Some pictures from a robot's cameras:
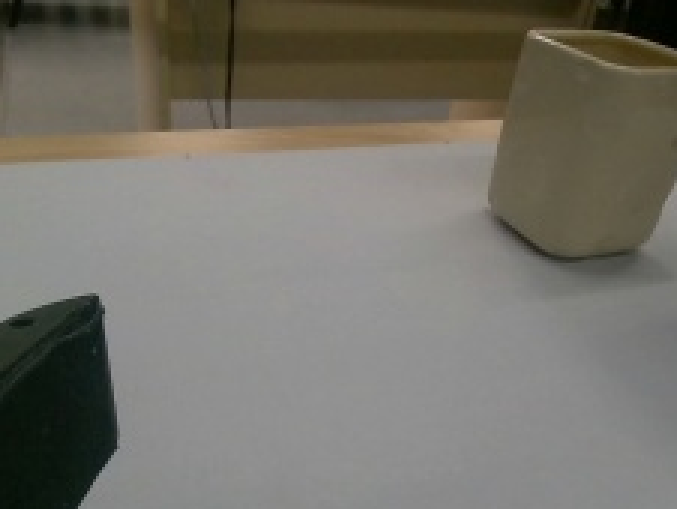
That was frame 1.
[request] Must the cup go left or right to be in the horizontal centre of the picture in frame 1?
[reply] left
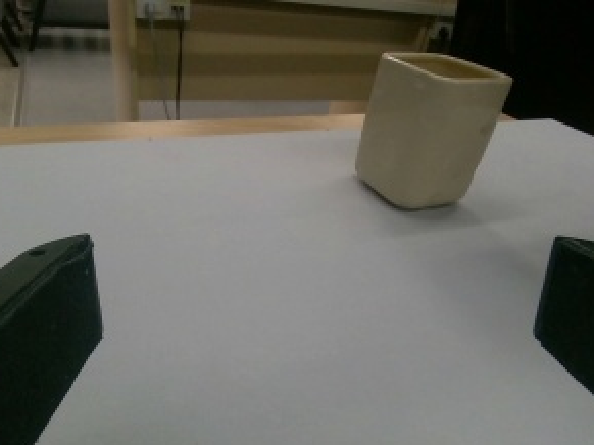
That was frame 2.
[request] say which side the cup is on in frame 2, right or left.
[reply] right
